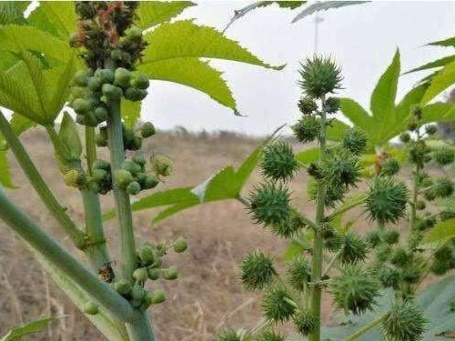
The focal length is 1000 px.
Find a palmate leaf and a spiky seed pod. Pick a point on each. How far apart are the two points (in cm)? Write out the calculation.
Palmate leaf: at (389, 111), depth: about 84.2 cm
Spiky seed pod: at (355, 289), depth: about 54.5 cm
Offset in the image plane: about 13.8 cm
Depth offset = 84.2 - 54.5 = 29.7 cm
Total distance = sqrt(offset in the image plane^2 + depth offset^2) = sqrt(13.8^2 + 29.7^2) = 32.7 cm
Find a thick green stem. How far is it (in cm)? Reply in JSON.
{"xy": [126, 266], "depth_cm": 54.2}
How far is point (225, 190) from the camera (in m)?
0.61
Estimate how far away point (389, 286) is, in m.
0.78
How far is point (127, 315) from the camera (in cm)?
53.9
